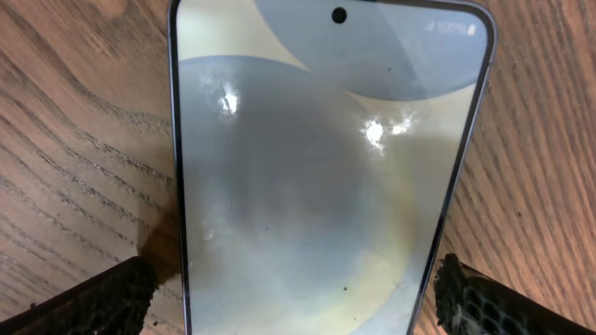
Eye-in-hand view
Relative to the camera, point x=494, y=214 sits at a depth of 4.1 in.
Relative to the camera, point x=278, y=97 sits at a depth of 2.9 in.
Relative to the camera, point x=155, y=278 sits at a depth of 4.0 in.
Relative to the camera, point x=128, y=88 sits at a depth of 3.2 in.
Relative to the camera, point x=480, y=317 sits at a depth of 3.1 in.
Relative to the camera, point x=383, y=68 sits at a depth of 2.9 in.
